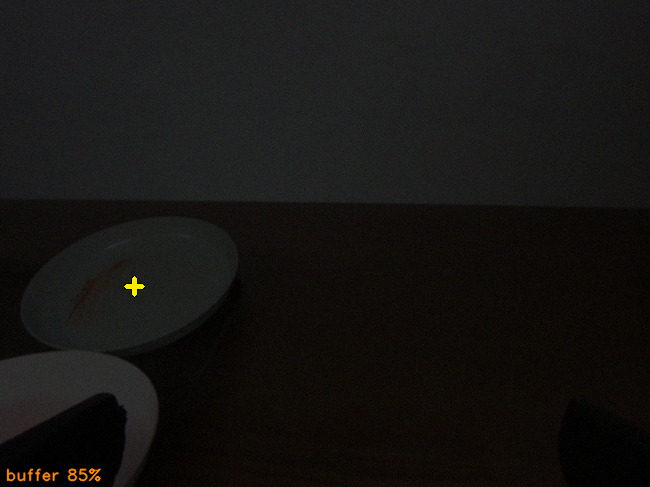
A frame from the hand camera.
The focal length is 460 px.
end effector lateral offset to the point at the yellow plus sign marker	8 inches to the left.
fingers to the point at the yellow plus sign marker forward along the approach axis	12 inches.
